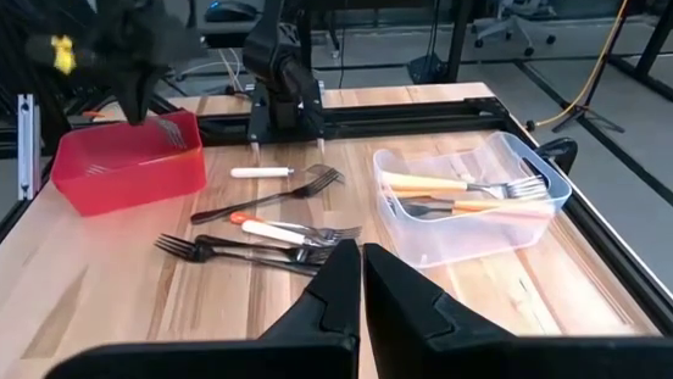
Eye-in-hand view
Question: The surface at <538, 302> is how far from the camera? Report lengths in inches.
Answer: Close to 16.3 inches.

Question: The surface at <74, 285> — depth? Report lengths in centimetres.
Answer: The depth is 43.2 centimetres.

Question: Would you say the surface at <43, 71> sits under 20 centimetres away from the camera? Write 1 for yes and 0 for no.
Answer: 0

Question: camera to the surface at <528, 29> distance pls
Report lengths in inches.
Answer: Depth: 134.0 inches.

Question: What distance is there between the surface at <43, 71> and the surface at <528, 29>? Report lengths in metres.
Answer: Just about 3.730 metres.

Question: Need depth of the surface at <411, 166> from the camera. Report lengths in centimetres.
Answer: I'd say 59.5 centimetres.

